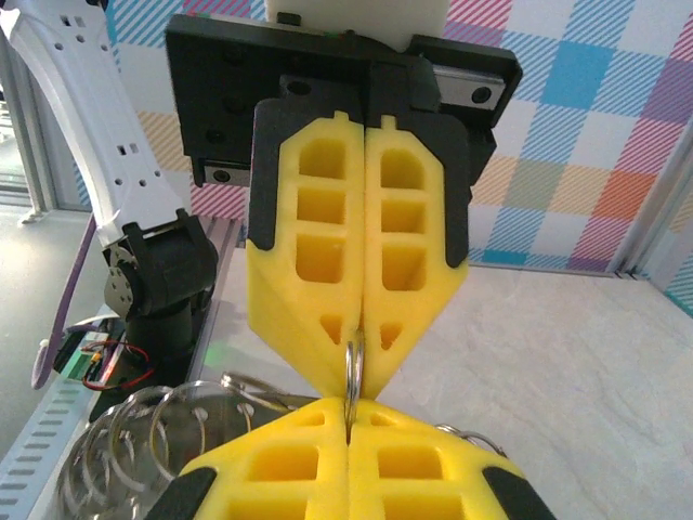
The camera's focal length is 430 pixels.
**Okay, the surface at (x=275, y=47) versus the surface at (x=91, y=274): which one's closer to the camera?**
the surface at (x=275, y=47)

**Okay, the surface at (x=368, y=420) versus the surface at (x=617, y=183): which one's closer to the camera?**
the surface at (x=368, y=420)

**Okay, the surface at (x=460, y=316) versus the surface at (x=409, y=420): which one's closer to the camera?**
the surface at (x=409, y=420)

**Tell me the distance between the surface at (x=617, y=183) and the surface at (x=368, y=420).**
0.826 m

**What depth would a depth sensor at the camera report for the surface at (x=127, y=74)?**
0.575 m

**Between the surface at (x=275, y=47) and the surface at (x=409, y=420), how far is it?**
0.092 m

**If you measured straight from the surface at (x=460, y=316) to the surface at (x=127, y=74) with a ruler, what would you get?**
0.559 m

